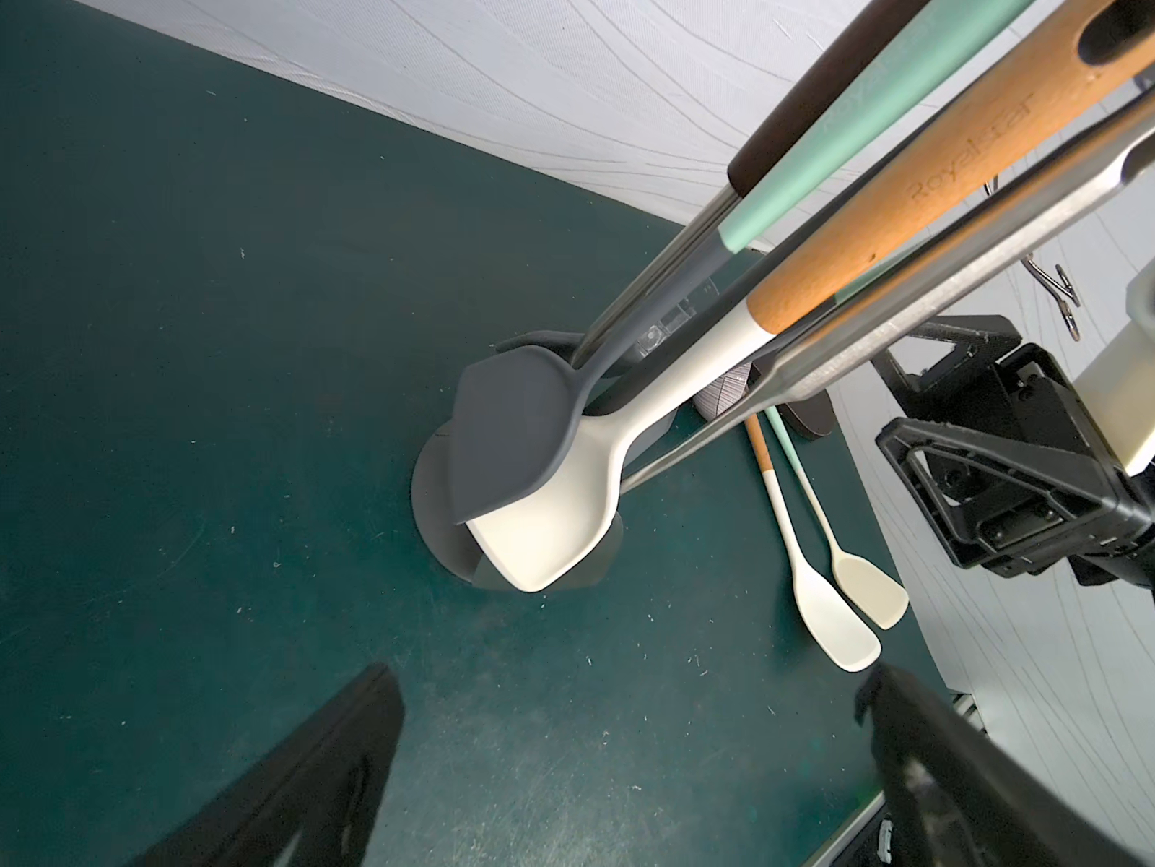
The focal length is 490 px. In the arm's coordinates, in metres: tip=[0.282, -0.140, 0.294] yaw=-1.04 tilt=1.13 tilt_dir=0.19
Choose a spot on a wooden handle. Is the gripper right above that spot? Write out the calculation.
Wooden handle: pixel (1039, 88)
Going straight down, the gripper lands at: (365, 722)
Error right in the image: about 0.046 m
Error up in the image: about 0.110 m
Image right, in the arm's axes = (cos(yaw), sin(yaw)) = (cos(-1.04), sin(-1.04)) = (0.506, -0.862)
Image up, in the arm's axes = (-sin(yaw), cos(yaw)) = (0.862, 0.506)
Move = error right * image right + error up * image up = 0.046 * (0.506, -0.862) + 0.110 * (0.862, 0.506) = (0.118, 0.016) m
Goal = tip + move = (0.282, -0.140) + (0.118, 0.016) = (0.400, -0.124) m
Distance to move = sqrt(0.118^2 + 0.016^2) = 0.119 m
Lined up (within 0.02 m)? 0.119 >= 0.02, so no
